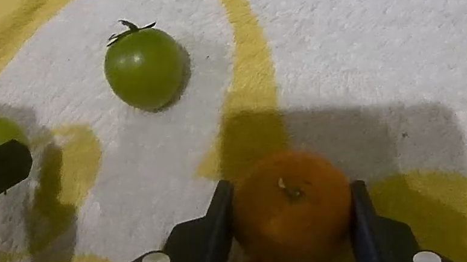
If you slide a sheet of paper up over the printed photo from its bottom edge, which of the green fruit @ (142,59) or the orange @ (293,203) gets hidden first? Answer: the orange
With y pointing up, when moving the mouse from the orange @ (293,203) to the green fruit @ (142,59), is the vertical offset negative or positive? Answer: positive
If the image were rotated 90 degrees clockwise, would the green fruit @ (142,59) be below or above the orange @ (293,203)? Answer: above
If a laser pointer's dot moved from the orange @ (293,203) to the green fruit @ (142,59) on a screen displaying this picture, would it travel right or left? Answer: left
